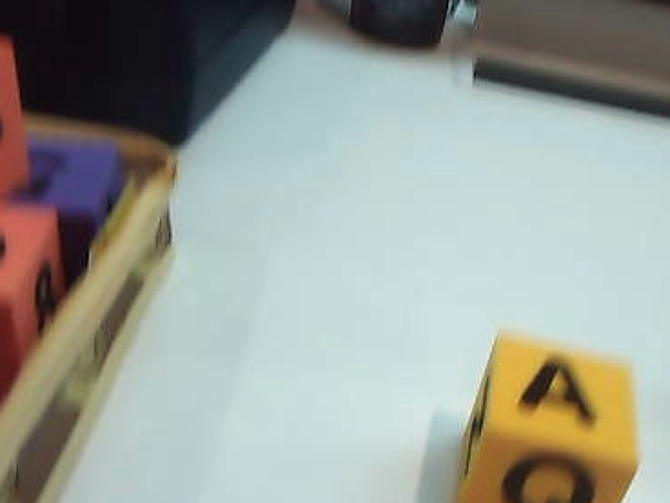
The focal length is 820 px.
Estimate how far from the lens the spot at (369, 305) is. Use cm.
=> 37.5cm
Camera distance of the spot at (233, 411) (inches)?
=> 12.2in
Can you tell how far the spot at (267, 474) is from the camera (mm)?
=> 288mm
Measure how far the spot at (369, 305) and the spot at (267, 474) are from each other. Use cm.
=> 10.9cm
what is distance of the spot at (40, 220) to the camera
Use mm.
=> 300mm
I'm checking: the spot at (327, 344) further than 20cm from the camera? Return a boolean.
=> true
